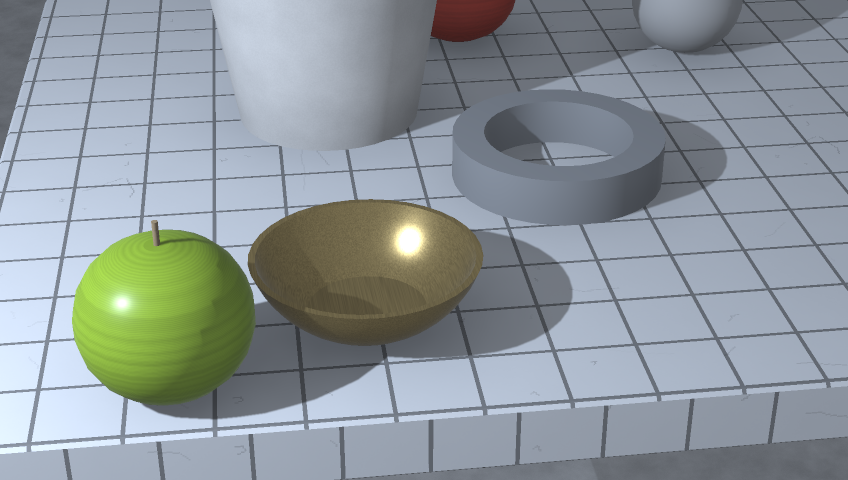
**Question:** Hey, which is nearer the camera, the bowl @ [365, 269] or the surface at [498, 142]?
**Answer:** the bowl @ [365, 269]

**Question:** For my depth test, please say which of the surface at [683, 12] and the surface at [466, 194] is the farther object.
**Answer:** the surface at [683, 12]

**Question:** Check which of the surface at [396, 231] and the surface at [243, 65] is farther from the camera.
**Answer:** the surface at [243, 65]

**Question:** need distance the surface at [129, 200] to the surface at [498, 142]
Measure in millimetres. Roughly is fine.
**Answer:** 194 millimetres

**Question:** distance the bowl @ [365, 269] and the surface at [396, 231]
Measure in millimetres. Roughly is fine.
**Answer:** 22 millimetres

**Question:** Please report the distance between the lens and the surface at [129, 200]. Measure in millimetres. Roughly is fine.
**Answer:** 716 millimetres

